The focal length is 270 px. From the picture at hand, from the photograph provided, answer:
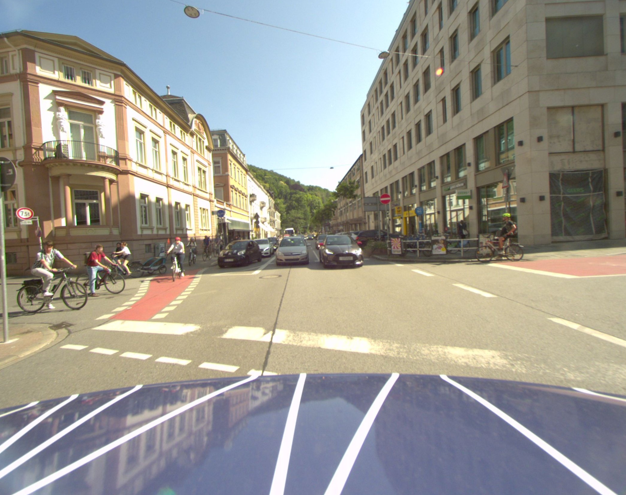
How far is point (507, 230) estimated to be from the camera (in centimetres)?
1169

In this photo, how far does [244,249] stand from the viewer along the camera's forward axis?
15.7 meters

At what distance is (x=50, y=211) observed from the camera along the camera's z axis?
13668mm

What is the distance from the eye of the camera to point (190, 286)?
981 centimetres

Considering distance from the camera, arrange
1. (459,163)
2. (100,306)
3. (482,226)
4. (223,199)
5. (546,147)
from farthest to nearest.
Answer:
(223,199), (459,163), (482,226), (546,147), (100,306)

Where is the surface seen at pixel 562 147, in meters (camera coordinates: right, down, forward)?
(14.13, -5.71, 15.93)

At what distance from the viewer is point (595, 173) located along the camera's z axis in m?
16.1

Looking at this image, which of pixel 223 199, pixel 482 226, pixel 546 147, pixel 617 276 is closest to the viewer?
pixel 617 276

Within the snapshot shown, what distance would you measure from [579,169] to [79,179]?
92.2ft

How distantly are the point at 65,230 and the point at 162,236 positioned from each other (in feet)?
21.4

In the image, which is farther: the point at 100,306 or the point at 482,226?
the point at 482,226

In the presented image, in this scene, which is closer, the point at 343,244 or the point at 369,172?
the point at 343,244

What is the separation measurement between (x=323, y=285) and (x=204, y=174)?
86.9ft

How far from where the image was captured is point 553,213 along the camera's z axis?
1604 centimetres

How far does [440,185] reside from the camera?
84.4 feet

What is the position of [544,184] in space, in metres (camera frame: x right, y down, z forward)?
(12.89, -3.52, 15.70)

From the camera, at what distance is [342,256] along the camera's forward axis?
1223 centimetres

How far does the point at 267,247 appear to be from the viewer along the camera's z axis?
20151 millimetres

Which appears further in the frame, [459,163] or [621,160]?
[459,163]

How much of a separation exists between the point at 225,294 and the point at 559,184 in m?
19.0

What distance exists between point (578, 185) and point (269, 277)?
18349 mm

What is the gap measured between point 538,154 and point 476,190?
17.2 feet

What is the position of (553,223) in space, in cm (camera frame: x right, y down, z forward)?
(1365, -137, 1612)
